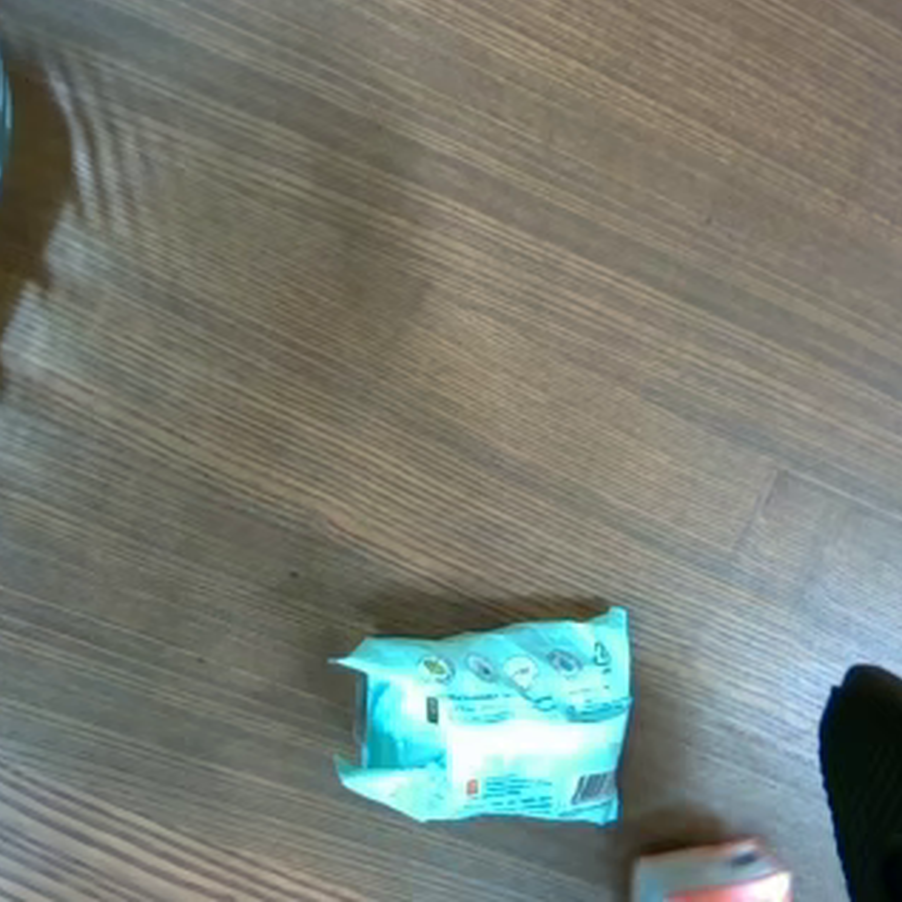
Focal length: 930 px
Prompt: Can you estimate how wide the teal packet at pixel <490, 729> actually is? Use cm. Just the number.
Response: 6.2

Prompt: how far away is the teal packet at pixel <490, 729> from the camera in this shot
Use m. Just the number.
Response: 0.314

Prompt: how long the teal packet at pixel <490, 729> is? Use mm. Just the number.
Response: 97

